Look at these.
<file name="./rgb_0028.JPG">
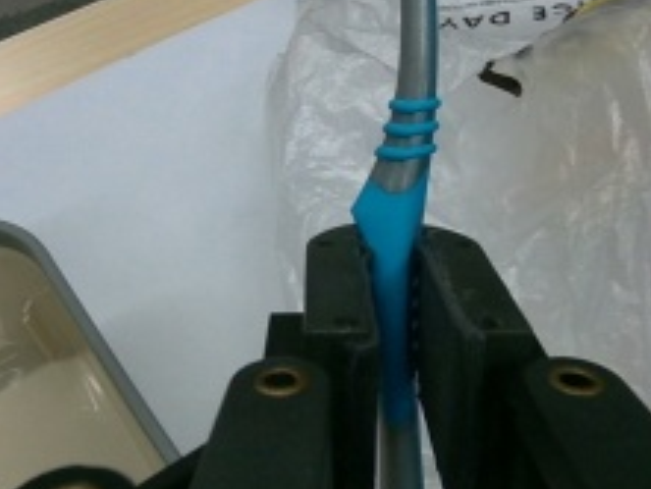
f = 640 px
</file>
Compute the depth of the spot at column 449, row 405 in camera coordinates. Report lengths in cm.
8.0
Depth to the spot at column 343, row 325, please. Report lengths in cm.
8.0
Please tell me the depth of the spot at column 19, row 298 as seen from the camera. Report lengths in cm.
25.8
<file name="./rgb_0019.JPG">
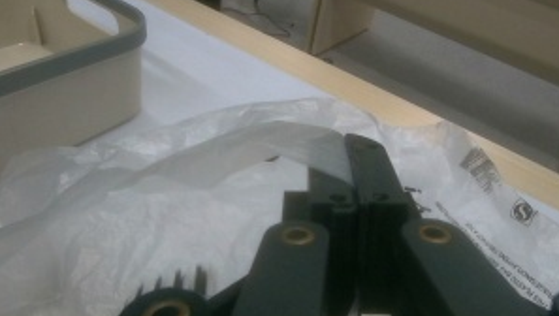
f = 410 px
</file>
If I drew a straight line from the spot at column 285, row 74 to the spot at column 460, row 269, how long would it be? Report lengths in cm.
43.9
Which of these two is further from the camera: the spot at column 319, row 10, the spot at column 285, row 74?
spot at column 319, row 10
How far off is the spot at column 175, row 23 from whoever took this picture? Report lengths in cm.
53.9
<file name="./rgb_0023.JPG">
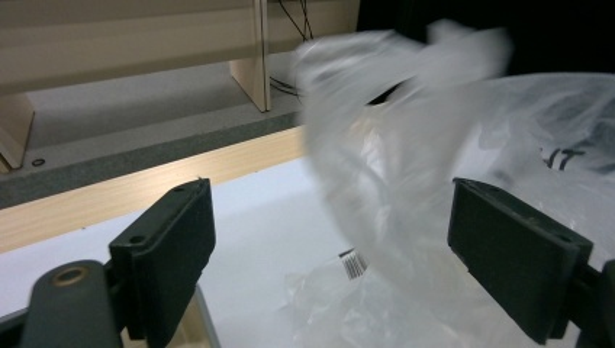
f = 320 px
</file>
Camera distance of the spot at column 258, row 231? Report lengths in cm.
34.0
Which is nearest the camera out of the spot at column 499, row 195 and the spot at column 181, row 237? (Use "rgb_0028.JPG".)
spot at column 499, row 195
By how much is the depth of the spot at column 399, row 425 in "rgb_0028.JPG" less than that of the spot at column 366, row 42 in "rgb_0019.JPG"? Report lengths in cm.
205.6
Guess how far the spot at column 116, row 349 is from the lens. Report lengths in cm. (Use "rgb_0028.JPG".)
29.9
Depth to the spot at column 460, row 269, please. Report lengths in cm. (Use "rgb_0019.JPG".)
5.9
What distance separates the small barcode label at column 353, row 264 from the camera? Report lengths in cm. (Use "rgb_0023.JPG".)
29.9
